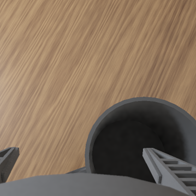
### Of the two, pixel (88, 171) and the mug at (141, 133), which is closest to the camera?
Pixel (88, 171) is closest.

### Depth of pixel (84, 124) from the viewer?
It's roughly 260 mm from the lens.

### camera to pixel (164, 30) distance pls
Roughly 290 mm.

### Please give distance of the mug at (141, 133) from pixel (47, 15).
I get 201 mm.

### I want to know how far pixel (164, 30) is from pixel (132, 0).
The distance is about 61 mm.

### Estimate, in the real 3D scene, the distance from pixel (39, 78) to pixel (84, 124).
Roughly 85 mm.

